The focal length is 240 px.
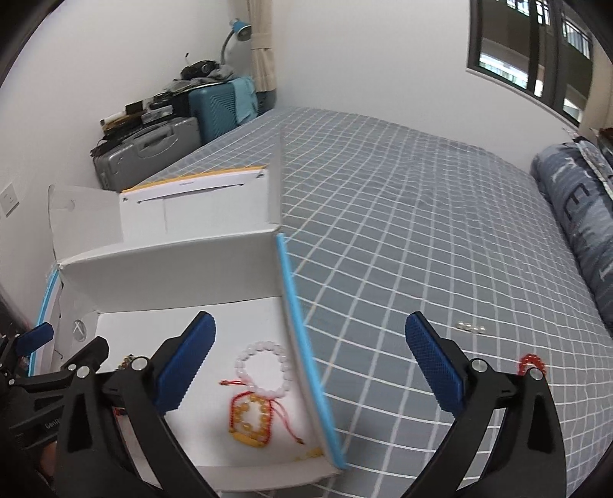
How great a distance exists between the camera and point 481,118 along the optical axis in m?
0.760

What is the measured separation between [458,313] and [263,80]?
49.52 inches

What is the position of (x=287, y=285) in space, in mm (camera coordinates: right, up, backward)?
(-22, -31, -205)

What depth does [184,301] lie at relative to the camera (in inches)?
11.55

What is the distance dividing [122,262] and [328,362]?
28.3cm

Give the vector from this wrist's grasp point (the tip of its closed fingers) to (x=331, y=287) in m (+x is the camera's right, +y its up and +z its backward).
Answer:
(0.026, -0.020, -0.220)

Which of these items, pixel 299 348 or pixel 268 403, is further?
pixel 268 403

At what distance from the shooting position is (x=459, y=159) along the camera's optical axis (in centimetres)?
79.4

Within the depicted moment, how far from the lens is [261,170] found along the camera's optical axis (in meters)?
0.457

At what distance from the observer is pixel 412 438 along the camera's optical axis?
0.611 ft

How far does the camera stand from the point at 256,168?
45.8 cm

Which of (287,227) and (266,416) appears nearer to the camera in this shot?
(266,416)

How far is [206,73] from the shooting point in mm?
793

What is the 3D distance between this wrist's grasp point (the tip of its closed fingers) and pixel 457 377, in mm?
84

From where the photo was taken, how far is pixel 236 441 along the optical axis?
185mm

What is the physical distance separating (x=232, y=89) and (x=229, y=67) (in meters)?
0.149

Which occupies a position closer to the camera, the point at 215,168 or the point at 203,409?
the point at 203,409

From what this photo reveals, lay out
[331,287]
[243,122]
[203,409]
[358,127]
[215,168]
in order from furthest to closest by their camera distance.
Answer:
[243,122] → [358,127] → [215,168] → [331,287] → [203,409]

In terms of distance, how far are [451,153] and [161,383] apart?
1092mm

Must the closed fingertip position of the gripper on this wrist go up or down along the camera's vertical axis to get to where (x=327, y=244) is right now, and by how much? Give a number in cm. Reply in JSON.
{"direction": "up", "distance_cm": 4.6}

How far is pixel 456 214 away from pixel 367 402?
1.755 feet

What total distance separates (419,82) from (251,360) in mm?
1195

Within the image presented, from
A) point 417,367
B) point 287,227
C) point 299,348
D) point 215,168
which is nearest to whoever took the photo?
point 299,348

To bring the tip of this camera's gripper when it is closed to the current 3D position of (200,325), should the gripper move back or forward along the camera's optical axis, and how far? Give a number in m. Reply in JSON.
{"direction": "back", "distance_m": 0.036}

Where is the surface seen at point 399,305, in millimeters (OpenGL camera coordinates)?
(130, -84, -330)

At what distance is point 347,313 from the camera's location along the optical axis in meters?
0.315

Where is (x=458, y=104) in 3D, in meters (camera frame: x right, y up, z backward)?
(0.669, 0.668, -0.777)
